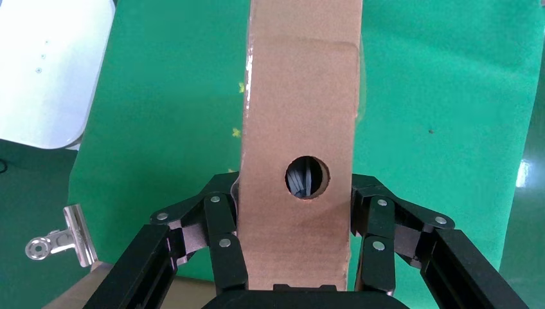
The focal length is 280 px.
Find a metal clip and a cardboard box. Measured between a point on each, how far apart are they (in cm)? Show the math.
Metal clip: at (69, 238), depth ≈ 32.4 cm
Cardboard box: at (301, 94), depth ≈ 12.3 cm
Difference in the image plane ≈ 27.9 cm
Depth difference = 32.4 - 12.3 = 20.1 cm
Distance = √(difference in the image plane² + depth difference²) = √(27.9² + 20.1²) = 34.4 cm
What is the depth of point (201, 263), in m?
0.363
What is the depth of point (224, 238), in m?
0.094
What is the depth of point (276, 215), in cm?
12.3
